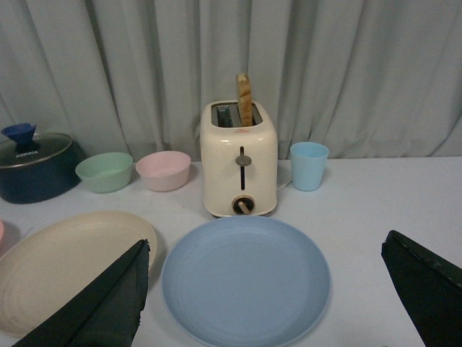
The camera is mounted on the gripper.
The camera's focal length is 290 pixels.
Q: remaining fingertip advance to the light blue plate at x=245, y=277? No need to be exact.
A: The light blue plate at x=245, y=277 is 20 cm ahead.
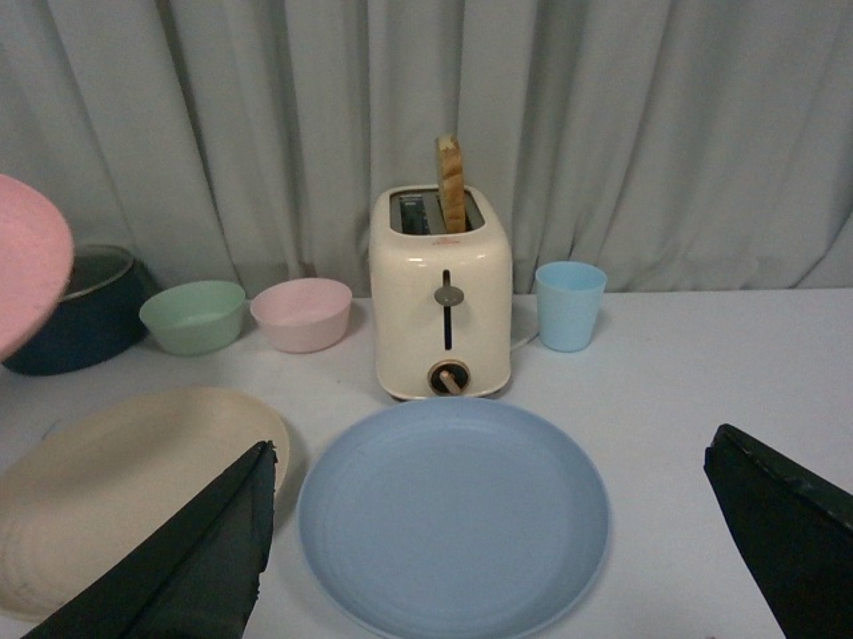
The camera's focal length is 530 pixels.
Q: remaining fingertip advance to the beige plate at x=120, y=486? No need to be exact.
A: The beige plate at x=120, y=486 is 23 cm ahead.
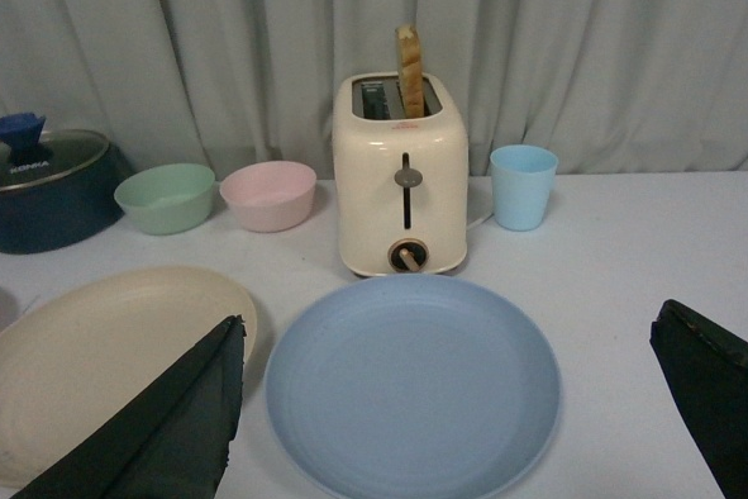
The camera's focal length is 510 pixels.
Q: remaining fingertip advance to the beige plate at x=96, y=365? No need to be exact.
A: The beige plate at x=96, y=365 is 22 cm ahead.
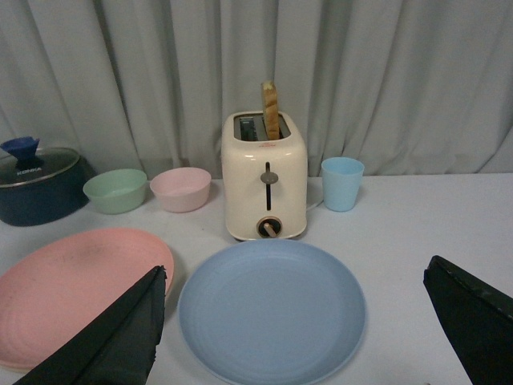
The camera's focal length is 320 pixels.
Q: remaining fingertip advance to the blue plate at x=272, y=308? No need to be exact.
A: The blue plate at x=272, y=308 is 20 cm ahead.
